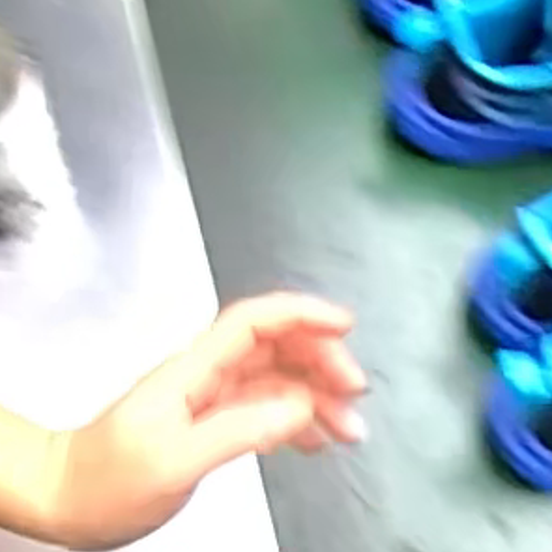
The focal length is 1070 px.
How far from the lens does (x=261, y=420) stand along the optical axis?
0.385 meters

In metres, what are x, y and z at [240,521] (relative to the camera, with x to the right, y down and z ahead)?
(-0.022, 0.148, 0.673)

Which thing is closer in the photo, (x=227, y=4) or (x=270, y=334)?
(x=270, y=334)

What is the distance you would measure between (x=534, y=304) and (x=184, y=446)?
31.0cm

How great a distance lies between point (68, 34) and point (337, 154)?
21.3 cm

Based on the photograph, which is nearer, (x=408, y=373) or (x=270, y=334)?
(x=270, y=334)

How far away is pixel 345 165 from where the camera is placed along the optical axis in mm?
777

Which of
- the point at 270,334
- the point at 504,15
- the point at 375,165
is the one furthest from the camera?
the point at 375,165

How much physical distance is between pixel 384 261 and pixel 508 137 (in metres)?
0.114

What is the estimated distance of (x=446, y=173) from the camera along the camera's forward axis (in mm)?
728

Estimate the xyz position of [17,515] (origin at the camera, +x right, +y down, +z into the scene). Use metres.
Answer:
(-0.095, 0.087, 0.406)

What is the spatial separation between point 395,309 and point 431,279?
0.102ft

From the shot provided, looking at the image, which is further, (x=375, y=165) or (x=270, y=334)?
(x=375, y=165)

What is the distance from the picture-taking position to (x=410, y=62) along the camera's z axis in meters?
0.698

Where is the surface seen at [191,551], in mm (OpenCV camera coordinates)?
(-51, 165, 670)

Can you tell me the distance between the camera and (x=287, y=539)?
2.016ft

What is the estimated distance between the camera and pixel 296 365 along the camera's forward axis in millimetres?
411

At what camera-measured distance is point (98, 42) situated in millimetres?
740

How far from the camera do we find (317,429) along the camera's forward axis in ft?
1.422

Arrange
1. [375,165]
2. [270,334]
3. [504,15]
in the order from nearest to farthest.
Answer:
[270,334] → [504,15] → [375,165]

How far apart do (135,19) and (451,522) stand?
15.48 inches

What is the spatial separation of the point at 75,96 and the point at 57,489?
1.309 feet

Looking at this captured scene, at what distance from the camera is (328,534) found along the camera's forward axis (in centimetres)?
61.6
